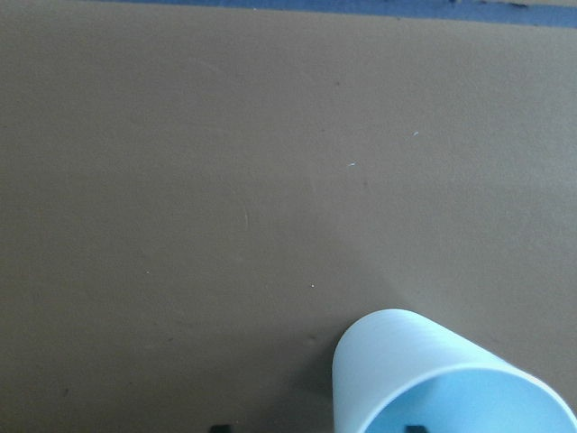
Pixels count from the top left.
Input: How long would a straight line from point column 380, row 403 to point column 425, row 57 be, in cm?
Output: about 15.2 cm
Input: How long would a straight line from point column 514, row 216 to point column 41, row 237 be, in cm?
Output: about 22.5 cm
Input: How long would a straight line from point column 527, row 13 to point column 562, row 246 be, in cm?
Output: about 11.3 cm
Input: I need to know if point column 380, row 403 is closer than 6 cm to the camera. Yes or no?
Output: no
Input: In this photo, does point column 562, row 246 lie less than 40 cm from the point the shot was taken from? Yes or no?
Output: yes
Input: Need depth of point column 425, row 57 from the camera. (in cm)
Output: about 19.6 cm
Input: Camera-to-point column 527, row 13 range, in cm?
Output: about 19.6 cm
